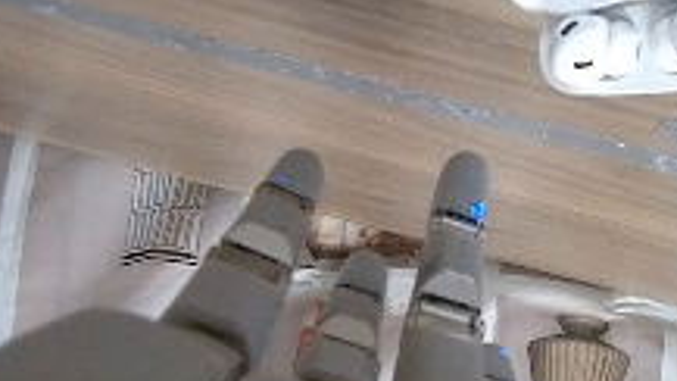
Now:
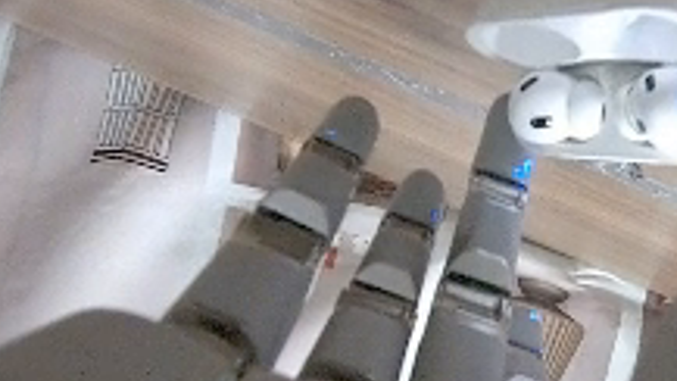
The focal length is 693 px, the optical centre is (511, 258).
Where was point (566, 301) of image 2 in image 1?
[607, 331]
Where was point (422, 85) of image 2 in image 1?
[481, 110]
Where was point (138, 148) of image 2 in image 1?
[168, 245]
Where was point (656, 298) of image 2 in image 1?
out of view
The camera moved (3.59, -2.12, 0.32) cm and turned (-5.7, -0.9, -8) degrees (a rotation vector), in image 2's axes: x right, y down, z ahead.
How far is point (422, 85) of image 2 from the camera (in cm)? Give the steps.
Match in image 1: (481, 110)
Lens distortion: small, but non-square pixels can throw off triangulation
Depth: about 26.5 cm
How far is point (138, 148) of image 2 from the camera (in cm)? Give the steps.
Match in image 1: (168, 245)
Lens distortion: small, but non-square pixels can throw off triangulation
Depth: about 53.4 cm
